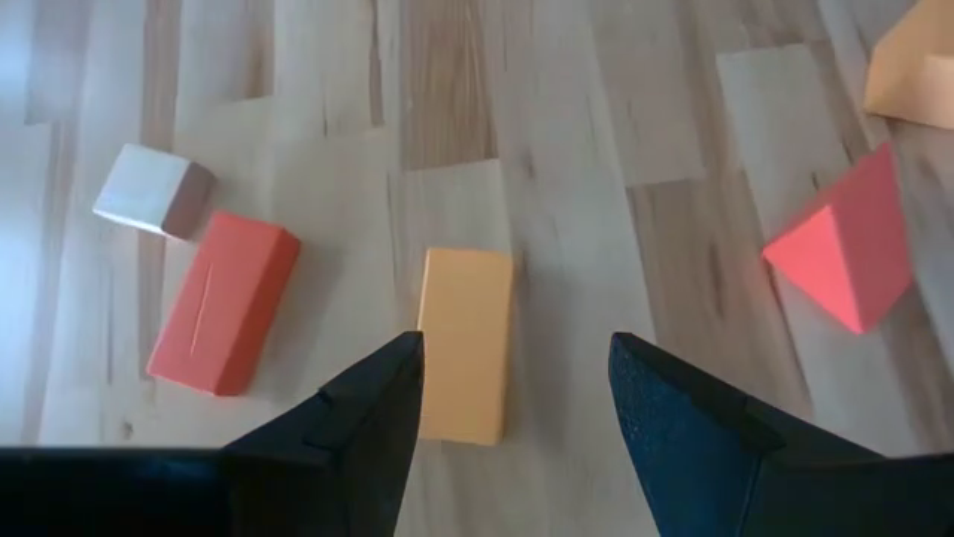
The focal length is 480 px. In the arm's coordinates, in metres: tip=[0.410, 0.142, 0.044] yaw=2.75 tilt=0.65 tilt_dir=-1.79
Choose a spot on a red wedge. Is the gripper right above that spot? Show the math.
Red wedge: pixel (844, 254)
Spot straight below the gripper: (532, 376)
Error right in the picture ≈ 0.090 m
Error up in the picture ≈ 0.031 m
Picture right, in the arm's axes = (cos(yaw), sin(yaw)) = (cos(2.75), sin(2.75)) = (-0.924, 0.382)
Picture up, in the arm's axes = (-sin(yaw), cos(yaw)) = (-0.382, -0.924)
Move = error right * picture right + error up * picture up = 0.090 * (-0.924, 0.382) + 0.031 * (-0.382, -0.924) = (-0.095, 0.006) m
Goal = tip + move = (0.410, 0.142) + (-0.095, 0.006) = (0.315, 0.148) m
Length of the move = sqrt((-0.095)^2 + 0.006^2) = 0.095 m
Lined up (within 0.02 m)? 0.095 >= 0.02, so no
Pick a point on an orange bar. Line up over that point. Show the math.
Orange bar: pixel (465, 343)
Spot straight below the gripper: (532, 376)
Error right in the picture ≈ -0.021 m
Error up in the picture ≈ 0.010 m
Picture right, in the arm's axes = (cos(yaw), sin(yaw)) = (cos(2.75), sin(2.75)) = (-0.924, 0.382)
Picture up, in the arm's axes = (-sin(yaw), cos(yaw)) = (-0.382, -0.924)
Move = error right * picture right + error up * picture up = -0.021 * (-0.924, 0.382) + 0.010 * (-0.382, -0.924) = (0.016, -0.017) m
Goal = tip + move = (0.410, 0.142) + (0.016, -0.017) = (0.426, 0.125) m
Length of the move = sqrt(0.016^2 + (-0.017)^2) = 0.023 m
Lined up before the move (within 0.02 m)? 0.023 >= 0.02, so no
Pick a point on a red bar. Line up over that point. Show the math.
Red bar: pixel (224, 302)
Spot straight below the gripper: (532, 376)
Error right in the picture ≈ -0.104 m
Error up in the picture ≈ 0.025 m
Picture right, in the arm's axes = (cos(yaw), sin(yaw)) = (cos(2.75), sin(2.75)) = (-0.924, 0.382)
Picture up, in the arm's axes = (-sin(yaw), cos(yaw)) = (-0.382, -0.924)
Move = error right * picture right + error up * picture up = -0.104 * (-0.924, 0.382) + 0.025 * (-0.382, -0.924) = (0.087, -0.063) m
Goal = tip + move = (0.410, 0.142) + (0.087, -0.063) = (0.497, 0.079) m
Length of the move = sqrt(0.087^2 + (-0.063)^2) = 0.107 m
Lined up before the move (within 0.02 m)? 0.107 >= 0.02, so no
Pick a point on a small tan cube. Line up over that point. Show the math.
Small tan cube: pixel (154, 191)
Spot straight below the gripper: (532, 376)
Error right in the picture ≈ -0.139 m
Error up in the picture ≈ 0.068 m
Picture right, in the arm's axes = (cos(yaw), sin(yaw)) = (cos(2.75), sin(2.75)) = (-0.924, 0.382)
Picture up, in the arm's axes = (-sin(yaw), cos(yaw)) = (-0.382, -0.924)
Move = error right * picture right + error up * picture up = -0.139 * (-0.924, 0.382) + 0.068 * (-0.382, -0.924) = (0.102, -0.116) m
Goal = tip + move = (0.410, 0.142) + (0.102, -0.116) = (0.512, 0.026) m
Length of the move = sqrt(0.102^2 + (-0.116)^2) = 0.154 m
Lined up before the move (within 0.02 m)? 0.154 >= 0.02, so no
